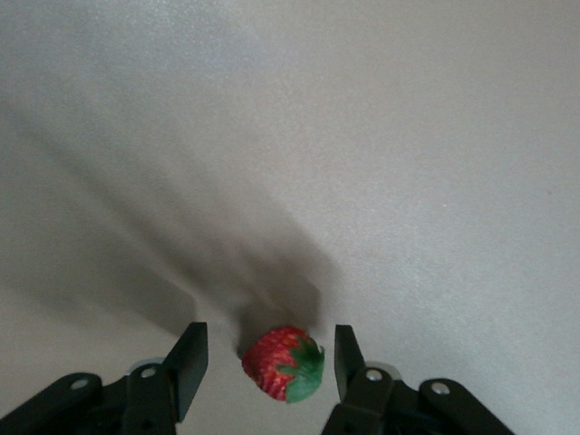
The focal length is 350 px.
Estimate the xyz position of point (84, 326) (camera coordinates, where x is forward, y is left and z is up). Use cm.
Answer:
(15.6, 9.3, -4.7)

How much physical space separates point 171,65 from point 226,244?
7.6cm

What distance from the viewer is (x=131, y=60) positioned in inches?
5.40

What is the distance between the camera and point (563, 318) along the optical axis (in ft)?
0.59

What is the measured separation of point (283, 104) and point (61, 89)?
8.8cm

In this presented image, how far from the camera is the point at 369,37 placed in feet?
0.47

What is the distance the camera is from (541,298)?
17.5 cm

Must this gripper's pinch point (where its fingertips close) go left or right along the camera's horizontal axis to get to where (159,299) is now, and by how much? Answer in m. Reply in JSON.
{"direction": "left", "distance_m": 0.050}

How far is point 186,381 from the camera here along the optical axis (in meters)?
0.13

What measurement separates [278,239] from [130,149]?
7.2cm

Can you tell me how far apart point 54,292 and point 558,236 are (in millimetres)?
235

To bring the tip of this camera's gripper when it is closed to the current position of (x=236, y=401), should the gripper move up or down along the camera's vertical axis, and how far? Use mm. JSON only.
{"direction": "down", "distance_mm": 26}

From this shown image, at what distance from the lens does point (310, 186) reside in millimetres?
153

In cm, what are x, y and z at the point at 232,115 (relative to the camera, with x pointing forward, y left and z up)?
(14.5, 2.5, 4.4)

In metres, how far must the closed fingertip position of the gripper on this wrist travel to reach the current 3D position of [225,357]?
0.02

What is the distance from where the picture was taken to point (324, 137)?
150mm

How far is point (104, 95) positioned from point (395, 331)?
0.544 feet

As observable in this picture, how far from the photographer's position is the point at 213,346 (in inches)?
6.43

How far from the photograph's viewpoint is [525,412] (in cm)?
18.8

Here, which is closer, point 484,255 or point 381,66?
point 381,66

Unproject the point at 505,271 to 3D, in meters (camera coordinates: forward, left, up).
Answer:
(0.170, -0.104, -0.024)

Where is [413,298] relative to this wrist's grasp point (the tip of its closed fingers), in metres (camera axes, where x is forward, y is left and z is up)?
(0.004, -0.068, 0.025)

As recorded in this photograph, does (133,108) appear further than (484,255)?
No

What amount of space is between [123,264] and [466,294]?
0.16 meters

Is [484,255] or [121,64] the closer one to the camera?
[121,64]
